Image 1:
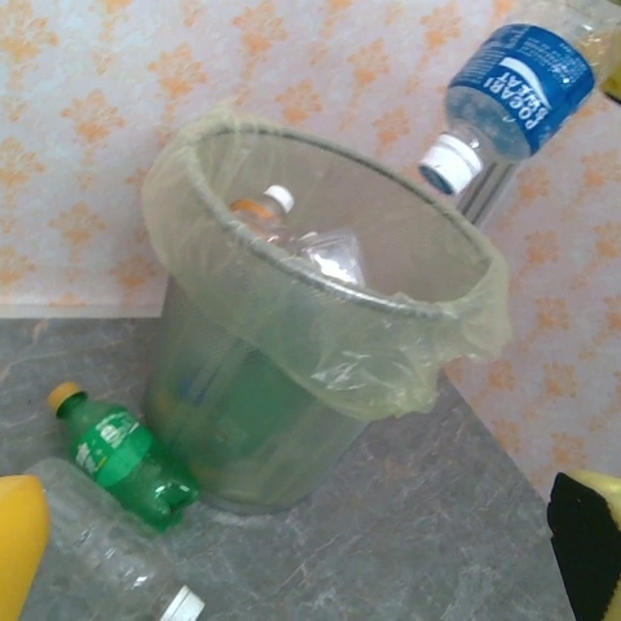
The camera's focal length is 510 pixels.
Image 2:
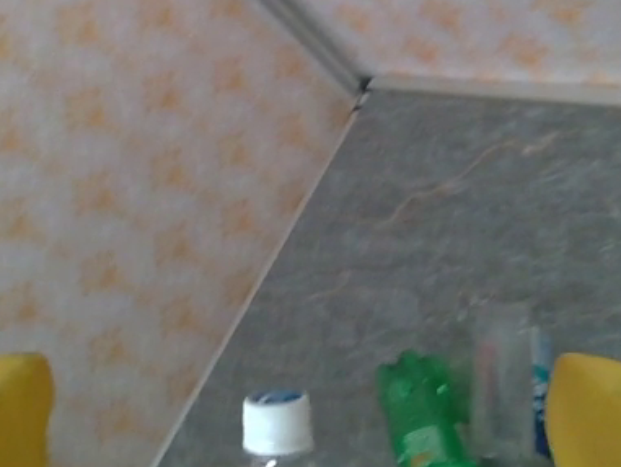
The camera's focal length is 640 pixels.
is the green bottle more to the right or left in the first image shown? Left.
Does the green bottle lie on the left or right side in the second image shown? Right.
